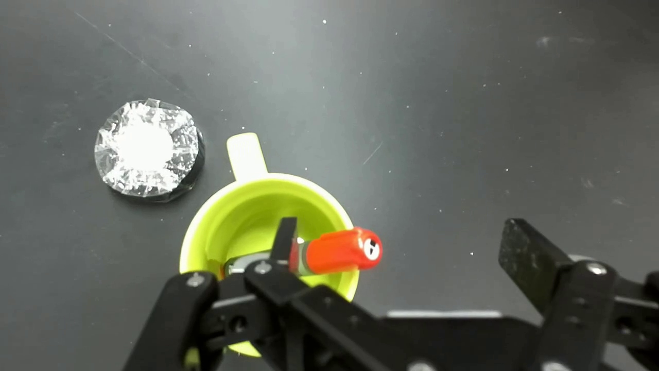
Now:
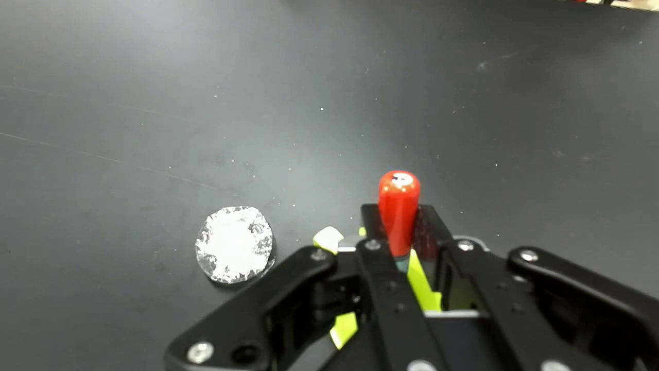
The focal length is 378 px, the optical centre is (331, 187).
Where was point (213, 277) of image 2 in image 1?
[105, 179]
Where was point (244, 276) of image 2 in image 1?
[143, 191]
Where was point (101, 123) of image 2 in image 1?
out of view
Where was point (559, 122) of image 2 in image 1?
[606, 147]
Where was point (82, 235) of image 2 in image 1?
out of view
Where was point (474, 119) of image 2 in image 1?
[505, 104]
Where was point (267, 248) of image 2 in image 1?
[185, 168]
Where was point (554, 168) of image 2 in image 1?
[574, 199]
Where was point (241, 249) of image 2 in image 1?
[153, 157]
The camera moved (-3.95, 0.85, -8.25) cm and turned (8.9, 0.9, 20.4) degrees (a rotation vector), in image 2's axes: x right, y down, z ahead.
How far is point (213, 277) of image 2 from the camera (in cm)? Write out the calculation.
In image 1: (105, 179)
Lens distortion: small
With the camera's turn undone = (105, 179) rotated by (-8.9, -0.9, -20.4) degrees = (113, 321)
Disparity in x = 113 - 213 = -100 px
Pixels from centre = 113 - 331 = -218 px
Depth = (focal length · move right - pixels from centre · move ahead) / disparity = (378 · (-3.95) - (-218) · (-8.25)) / (-100) = (-1493.1 - 1798.5) / (-100) = -3291.6 / (-100) = 32.9 cm
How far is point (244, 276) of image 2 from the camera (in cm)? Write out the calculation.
In image 1: (143, 191)
Lens distortion: small
With the camera's turn undone = (143, 191) rotated by (-8.9, -0.9, -20.4) degrees = (155, 319)
Disparity in x = 155 - 244 = -89 px
Pixels from centre = 155 - 331 = -176 px
Depth = (focal length · move right - pixels from centre · move ahead) / disparity = (378 · (-3.95) - (-176) · (-8.25)) / (-89) = (-1493.1 - 1452) / (-89) = -2945.1 / (-89) = 33.1 cm
